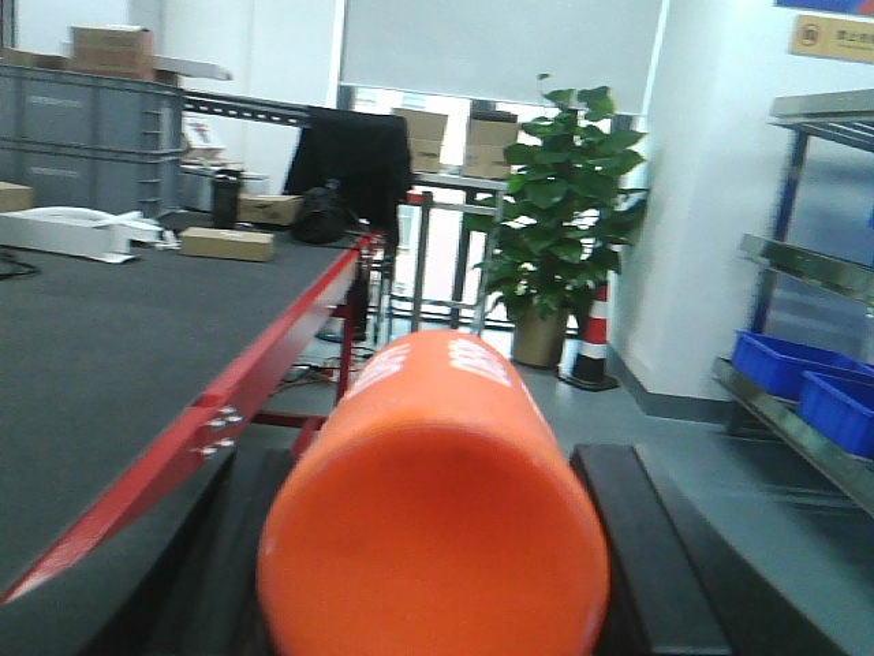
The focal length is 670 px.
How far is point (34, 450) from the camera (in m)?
0.70
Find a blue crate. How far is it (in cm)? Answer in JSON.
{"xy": [836, 406], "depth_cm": 222.9}
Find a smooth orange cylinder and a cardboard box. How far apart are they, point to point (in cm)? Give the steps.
Smooth orange cylinder: pixel (432, 529), depth ≈ 8.5 cm
Cardboard box: pixel (205, 242), depth ≈ 182.9 cm
Offset in the image plane ≈ 61.1 cm
Depth offset = 182.9 - 8.5 = 174.4 cm
Straight-line distance = √(offset in the image plane² + depth offset²) = √(61.1² + 174.4²) = 184.8 cm
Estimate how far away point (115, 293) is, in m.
1.39
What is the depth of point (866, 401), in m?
2.37
